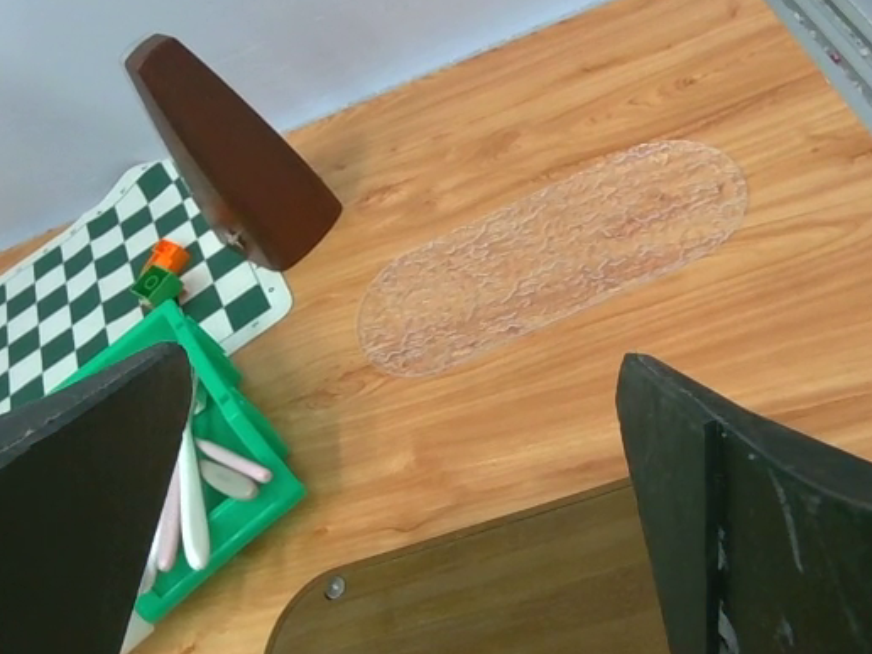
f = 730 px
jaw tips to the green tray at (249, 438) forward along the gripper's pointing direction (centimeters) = 12.4
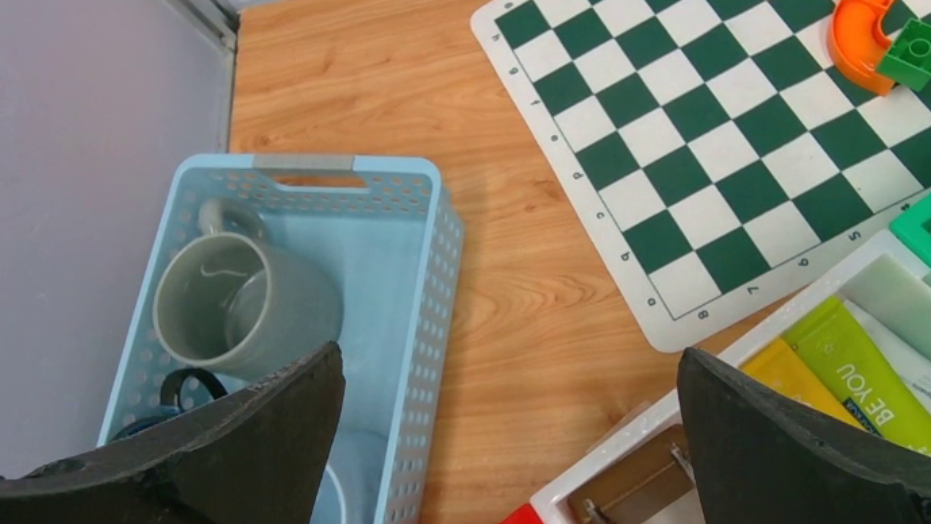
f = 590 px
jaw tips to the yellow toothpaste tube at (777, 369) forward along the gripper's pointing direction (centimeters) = 11.0
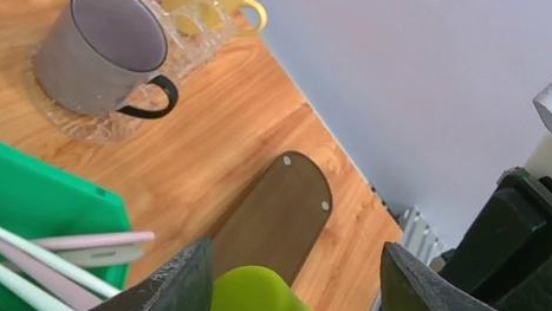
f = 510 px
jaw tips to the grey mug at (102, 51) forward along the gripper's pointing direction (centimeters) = 26.9
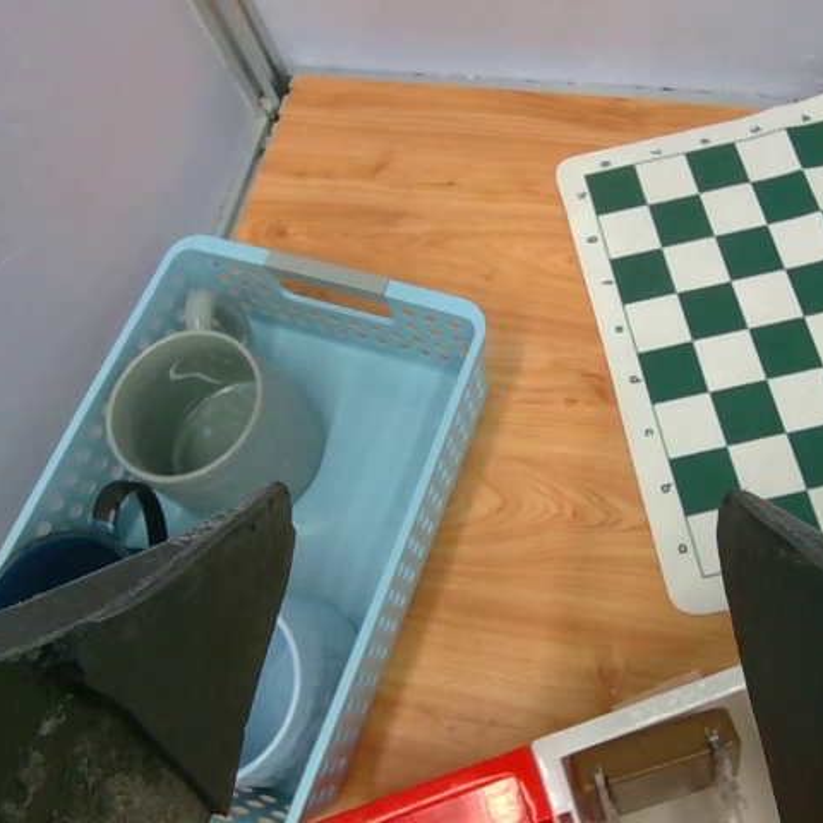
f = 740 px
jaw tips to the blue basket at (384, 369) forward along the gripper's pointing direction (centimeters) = 25.6
